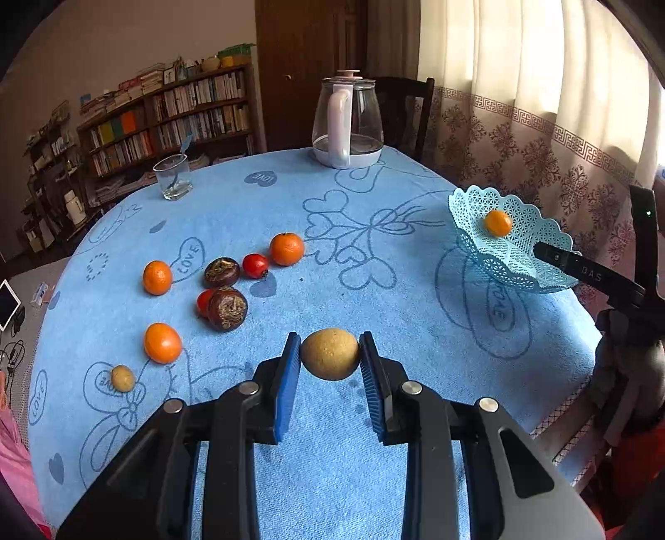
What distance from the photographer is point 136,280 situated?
0.885 feet

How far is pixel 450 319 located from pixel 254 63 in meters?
2.09

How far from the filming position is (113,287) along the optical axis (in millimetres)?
258

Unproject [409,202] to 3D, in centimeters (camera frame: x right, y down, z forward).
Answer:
(12.7, -11.5, 38.6)

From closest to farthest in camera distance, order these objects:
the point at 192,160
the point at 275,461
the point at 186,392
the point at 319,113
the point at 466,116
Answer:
the point at 275,461, the point at 186,392, the point at 319,113, the point at 466,116, the point at 192,160

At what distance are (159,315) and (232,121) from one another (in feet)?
5.99

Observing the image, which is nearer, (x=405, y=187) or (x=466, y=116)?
(x=405, y=187)

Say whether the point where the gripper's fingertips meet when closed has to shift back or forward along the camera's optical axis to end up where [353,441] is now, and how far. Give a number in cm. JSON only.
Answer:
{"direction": "forward", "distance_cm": 2.4}

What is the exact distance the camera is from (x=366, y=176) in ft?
1.47

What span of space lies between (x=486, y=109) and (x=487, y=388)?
0.97 metres

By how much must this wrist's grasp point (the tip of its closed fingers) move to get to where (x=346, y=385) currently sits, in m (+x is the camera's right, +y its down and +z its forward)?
(0.013, 0.055, 0.061)

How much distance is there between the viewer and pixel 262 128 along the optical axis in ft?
5.71

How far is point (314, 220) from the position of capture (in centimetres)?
34.9

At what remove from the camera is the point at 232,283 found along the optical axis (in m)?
0.26

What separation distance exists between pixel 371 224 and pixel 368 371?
272mm

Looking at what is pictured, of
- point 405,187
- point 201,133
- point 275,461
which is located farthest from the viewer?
point 201,133

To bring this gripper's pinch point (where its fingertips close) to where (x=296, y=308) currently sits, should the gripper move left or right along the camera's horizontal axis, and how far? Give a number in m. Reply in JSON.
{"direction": "left", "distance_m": 0.032}

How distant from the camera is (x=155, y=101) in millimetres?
1246

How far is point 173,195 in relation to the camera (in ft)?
1.38

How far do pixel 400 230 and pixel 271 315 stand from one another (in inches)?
8.03

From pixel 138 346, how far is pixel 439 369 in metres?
0.30

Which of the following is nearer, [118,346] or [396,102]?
[118,346]

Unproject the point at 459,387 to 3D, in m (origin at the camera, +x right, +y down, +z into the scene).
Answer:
(0.107, 0.094, 0.178)

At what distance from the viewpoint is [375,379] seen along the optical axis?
0.265 feet

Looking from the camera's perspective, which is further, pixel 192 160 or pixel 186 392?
pixel 192 160

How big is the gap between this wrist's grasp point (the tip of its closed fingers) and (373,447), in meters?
0.10

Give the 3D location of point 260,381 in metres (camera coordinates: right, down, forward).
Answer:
(-0.024, 0.037, 0.081)
